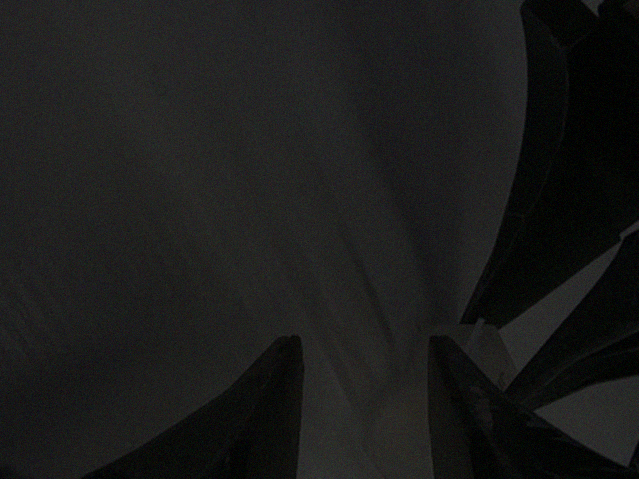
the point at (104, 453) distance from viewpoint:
13.7 cm
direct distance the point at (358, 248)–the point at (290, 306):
3.2 cm
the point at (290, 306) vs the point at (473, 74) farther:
The point at (473, 74)
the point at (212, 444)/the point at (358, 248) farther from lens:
The point at (358, 248)
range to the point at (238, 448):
8.5 cm
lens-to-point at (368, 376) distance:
19.6 cm
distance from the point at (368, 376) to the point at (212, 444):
11.5 cm
